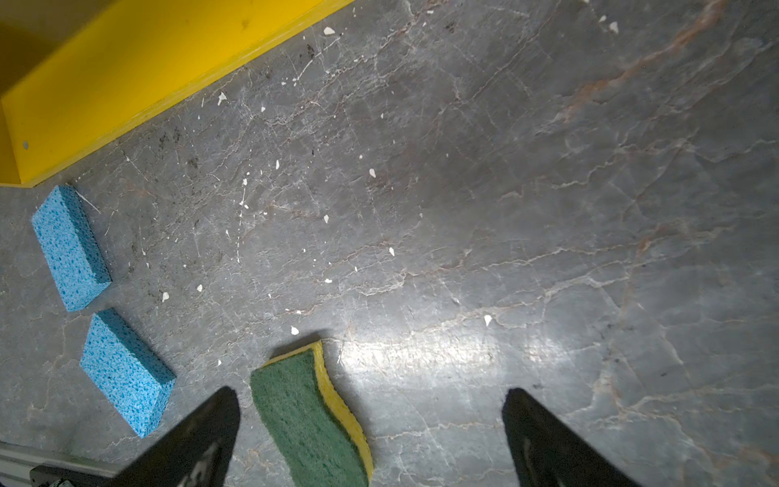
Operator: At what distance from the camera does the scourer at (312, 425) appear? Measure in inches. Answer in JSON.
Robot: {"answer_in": 8.4}
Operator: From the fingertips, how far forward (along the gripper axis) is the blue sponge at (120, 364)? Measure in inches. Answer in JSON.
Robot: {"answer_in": 6.0}
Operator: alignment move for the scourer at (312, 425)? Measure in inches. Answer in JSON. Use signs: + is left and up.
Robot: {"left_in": 1.7, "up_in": -5.0}
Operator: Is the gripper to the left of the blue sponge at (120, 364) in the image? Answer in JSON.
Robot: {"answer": false}
